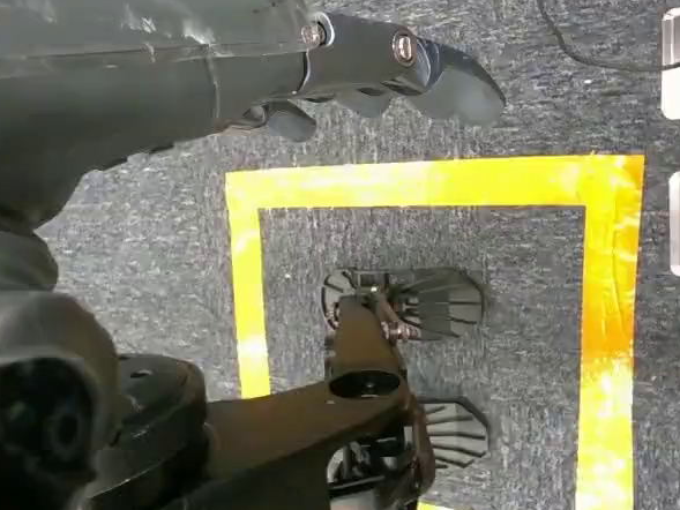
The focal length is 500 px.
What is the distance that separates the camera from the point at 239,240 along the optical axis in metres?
0.797

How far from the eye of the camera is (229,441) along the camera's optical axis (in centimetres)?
25.0

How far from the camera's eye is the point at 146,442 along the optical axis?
0.639 feet

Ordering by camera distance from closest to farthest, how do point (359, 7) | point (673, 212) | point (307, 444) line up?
point (307, 444)
point (673, 212)
point (359, 7)

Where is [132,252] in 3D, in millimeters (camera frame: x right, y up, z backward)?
(-370, 6, -914)

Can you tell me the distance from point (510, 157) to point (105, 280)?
0.765m

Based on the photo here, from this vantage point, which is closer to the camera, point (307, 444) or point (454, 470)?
point (307, 444)

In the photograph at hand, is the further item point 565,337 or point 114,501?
point 565,337

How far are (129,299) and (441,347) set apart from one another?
59.1cm

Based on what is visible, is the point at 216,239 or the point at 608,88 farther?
the point at 216,239

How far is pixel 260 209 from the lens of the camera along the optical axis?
76.8cm

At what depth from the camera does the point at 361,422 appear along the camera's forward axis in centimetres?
26.6

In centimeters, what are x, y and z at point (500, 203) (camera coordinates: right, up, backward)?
(19.7, 6.3, -59.3)

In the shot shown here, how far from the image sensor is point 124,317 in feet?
3.126

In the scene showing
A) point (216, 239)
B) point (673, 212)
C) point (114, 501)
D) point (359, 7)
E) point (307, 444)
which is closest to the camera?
point (114, 501)

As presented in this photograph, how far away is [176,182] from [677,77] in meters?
0.720

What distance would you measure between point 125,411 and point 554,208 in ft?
1.669

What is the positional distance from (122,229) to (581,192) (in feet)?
2.494

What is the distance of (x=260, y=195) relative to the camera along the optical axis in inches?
30.06

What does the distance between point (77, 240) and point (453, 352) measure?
29.34 inches

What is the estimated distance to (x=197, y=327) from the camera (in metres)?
0.868

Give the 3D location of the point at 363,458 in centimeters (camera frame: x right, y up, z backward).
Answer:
(1.3, -11.5, -28.0)

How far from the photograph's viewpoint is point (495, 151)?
0.587 m
